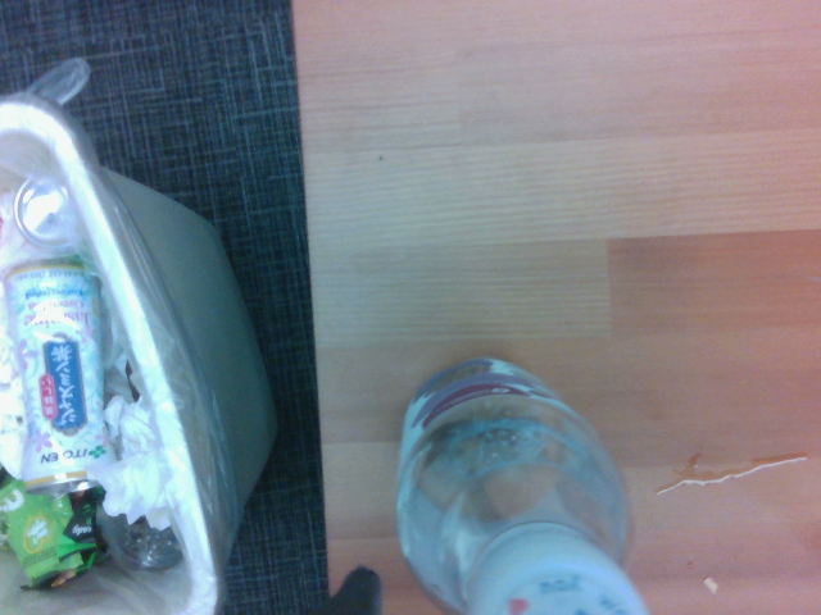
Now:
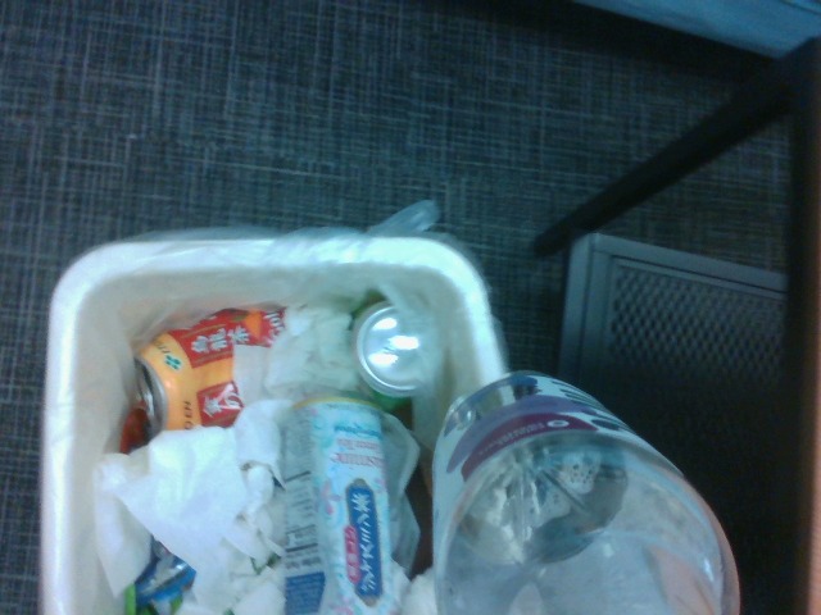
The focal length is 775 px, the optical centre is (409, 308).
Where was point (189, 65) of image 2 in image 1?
out of view
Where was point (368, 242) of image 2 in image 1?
out of view
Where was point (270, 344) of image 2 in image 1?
out of view
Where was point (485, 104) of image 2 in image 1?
out of view
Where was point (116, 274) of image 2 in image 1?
out of view
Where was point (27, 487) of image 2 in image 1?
out of view
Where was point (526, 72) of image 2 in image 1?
out of view
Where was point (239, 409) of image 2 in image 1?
out of view
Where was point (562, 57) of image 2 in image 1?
out of view
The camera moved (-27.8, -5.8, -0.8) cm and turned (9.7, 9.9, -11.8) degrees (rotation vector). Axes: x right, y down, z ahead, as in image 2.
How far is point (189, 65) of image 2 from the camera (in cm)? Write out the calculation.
Same point in image 1: out of view, so can't triangulate
Depth ≈ 76.9 cm
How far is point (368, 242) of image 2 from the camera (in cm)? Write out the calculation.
Same point in image 1: out of view, so can't triangulate
Depth ≈ 39.9 cm
